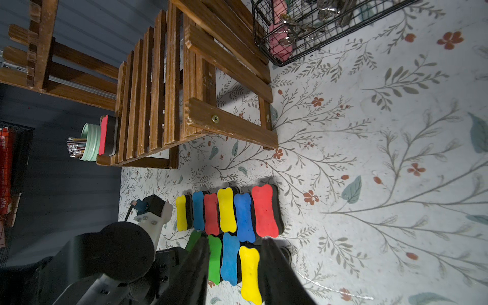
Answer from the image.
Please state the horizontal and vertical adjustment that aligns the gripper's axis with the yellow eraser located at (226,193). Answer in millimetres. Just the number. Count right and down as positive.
(-20, 118)
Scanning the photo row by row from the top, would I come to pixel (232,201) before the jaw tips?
yes
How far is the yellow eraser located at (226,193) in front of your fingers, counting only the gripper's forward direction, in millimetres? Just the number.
184
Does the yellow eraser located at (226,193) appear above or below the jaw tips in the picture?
above
